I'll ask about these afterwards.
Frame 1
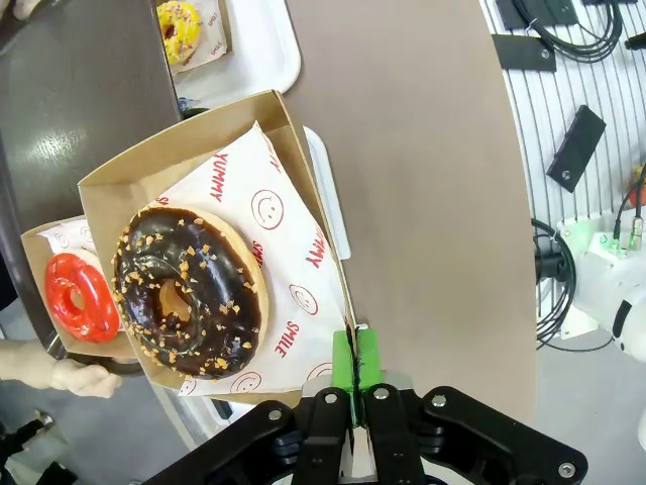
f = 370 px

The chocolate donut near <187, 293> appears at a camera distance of 15.4 cm.
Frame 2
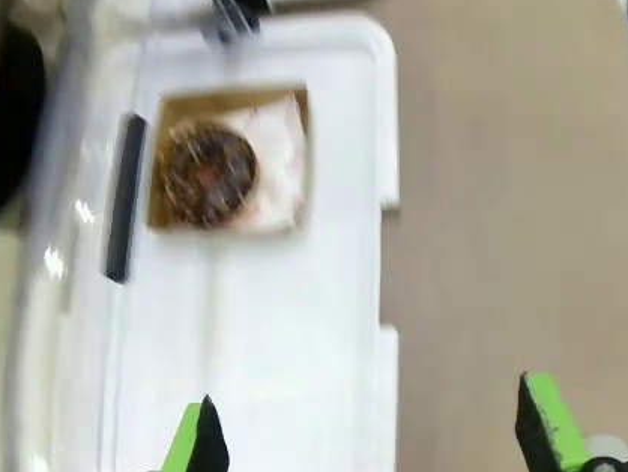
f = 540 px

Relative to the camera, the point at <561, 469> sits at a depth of 9.3 cm.
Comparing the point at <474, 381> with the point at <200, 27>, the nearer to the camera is the point at <474, 381>.
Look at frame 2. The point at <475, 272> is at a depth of 43.3 cm.
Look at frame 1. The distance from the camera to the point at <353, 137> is 43.8 cm.
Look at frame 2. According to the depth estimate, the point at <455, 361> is 41.7 cm from the camera.
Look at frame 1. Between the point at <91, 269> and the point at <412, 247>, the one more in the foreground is the point at <91, 269>.
